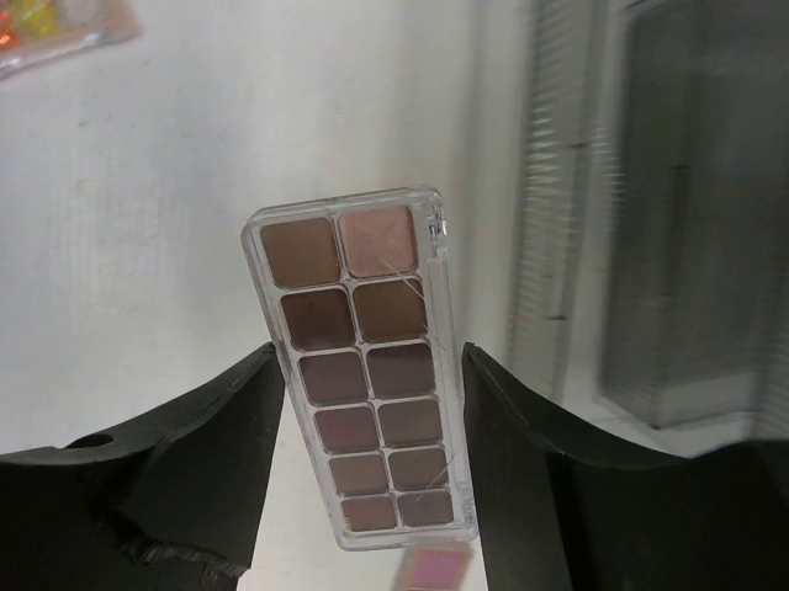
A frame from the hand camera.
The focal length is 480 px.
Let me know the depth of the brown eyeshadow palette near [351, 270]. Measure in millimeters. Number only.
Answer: 124
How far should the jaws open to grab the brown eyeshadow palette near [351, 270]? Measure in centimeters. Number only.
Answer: 5.0
